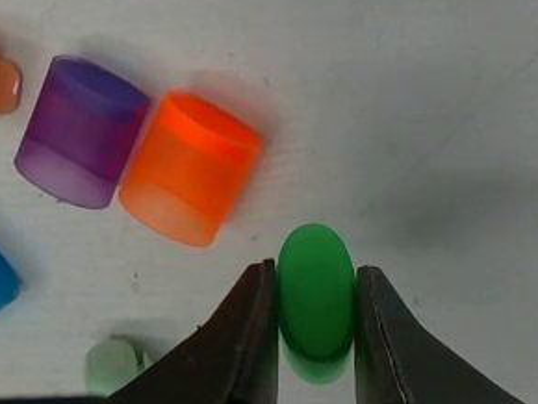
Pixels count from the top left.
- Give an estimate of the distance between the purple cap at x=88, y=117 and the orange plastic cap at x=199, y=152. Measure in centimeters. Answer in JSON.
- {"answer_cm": 2.8}
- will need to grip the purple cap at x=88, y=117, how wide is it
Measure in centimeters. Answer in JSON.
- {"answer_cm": 2.5}
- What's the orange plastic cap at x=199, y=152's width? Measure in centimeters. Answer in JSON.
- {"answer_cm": 2.6}
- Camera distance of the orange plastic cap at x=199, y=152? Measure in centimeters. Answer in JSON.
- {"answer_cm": 17.0}
